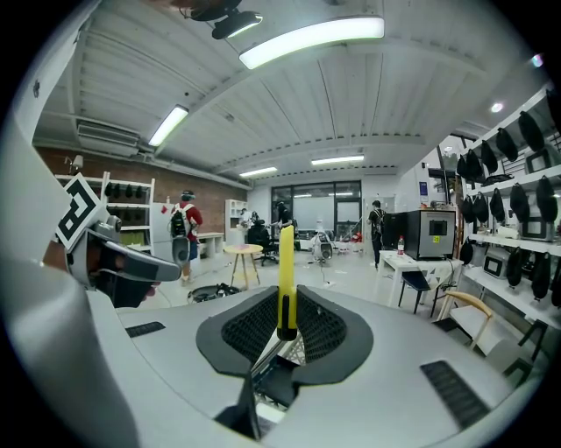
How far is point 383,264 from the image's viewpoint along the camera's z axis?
135.6cm

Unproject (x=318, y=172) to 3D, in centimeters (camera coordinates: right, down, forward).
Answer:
(115.6, -177.9, 441.5)

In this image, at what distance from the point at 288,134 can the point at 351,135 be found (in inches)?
50.33

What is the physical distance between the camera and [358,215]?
4062mm

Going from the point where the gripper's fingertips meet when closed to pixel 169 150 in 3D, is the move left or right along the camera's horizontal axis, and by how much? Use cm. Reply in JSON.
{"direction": "left", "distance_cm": 278.1}

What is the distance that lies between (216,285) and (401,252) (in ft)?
7.434

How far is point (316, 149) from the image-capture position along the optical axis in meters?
2.572

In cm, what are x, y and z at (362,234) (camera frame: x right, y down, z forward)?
(238.9, 35.9, 379.2)

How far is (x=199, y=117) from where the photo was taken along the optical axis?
163.6cm

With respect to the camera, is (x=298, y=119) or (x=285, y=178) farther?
(x=285, y=178)

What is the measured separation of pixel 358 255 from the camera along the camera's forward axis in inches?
139.86

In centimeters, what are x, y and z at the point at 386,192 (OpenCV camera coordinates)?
(312.4, -95.1, 350.5)

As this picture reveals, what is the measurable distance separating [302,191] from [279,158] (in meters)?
1.729

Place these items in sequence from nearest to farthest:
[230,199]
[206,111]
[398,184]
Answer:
[206,111]
[398,184]
[230,199]

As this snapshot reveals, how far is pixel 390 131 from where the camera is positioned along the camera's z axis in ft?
6.037

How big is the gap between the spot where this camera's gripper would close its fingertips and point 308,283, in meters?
2.363

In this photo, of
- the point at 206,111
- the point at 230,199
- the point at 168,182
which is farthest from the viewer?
the point at 230,199

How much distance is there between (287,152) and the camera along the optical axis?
9.207ft

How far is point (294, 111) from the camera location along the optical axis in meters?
1.752

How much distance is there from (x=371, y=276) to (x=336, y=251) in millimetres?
1775

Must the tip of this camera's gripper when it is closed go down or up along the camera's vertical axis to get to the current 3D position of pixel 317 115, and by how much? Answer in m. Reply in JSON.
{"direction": "up", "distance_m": 1.844}

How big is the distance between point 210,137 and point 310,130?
6.657 ft

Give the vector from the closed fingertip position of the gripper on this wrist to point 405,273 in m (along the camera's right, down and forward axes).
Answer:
(1.423, 0.540, 1.090)

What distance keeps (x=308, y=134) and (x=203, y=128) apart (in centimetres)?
202.2

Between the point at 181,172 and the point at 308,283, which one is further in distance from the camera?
the point at 181,172

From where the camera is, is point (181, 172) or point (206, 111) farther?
point (181, 172)

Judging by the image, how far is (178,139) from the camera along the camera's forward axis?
2045mm
